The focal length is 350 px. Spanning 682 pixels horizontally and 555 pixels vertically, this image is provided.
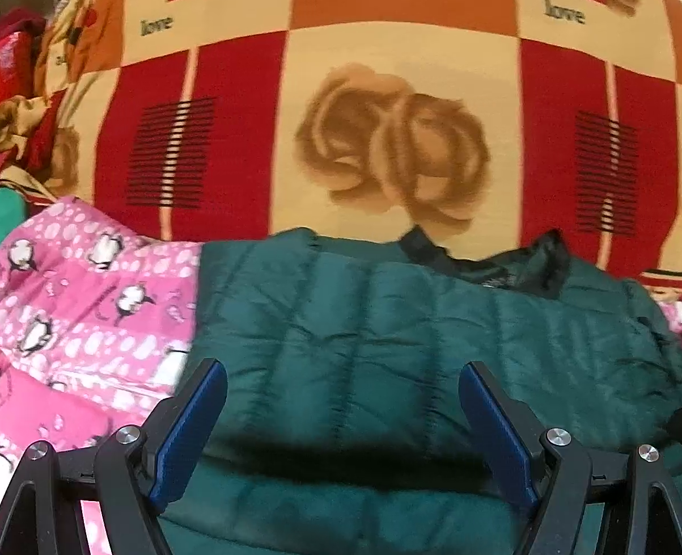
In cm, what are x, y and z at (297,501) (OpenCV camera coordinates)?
(-2.2, 11.5, 15.3)

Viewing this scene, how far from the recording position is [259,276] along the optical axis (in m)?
0.243

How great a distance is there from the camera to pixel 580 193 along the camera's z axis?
0.315 m

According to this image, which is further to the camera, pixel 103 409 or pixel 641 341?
pixel 641 341

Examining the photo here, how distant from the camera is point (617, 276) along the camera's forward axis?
1.065 feet

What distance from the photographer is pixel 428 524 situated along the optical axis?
14.6 cm

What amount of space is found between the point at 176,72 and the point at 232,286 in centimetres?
32.8

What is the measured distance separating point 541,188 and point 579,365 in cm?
19.5

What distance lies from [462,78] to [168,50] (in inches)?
14.62

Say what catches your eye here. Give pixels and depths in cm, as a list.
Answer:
- pink penguin-print quilt (64, 316): 26.9 cm
- dark green quilted puffer jacket (404, 339): 21.8 cm

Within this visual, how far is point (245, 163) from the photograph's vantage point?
0.358 meters

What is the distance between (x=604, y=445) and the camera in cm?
17.6

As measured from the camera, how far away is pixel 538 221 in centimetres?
32.8

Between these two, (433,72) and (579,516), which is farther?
(433,72)

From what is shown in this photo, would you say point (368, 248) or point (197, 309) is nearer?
point (197, 309)

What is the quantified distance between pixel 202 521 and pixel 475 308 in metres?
0.227

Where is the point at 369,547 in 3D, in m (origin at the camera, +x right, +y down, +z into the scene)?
(0.014, 0.134, 0.136)

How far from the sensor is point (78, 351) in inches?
9.43
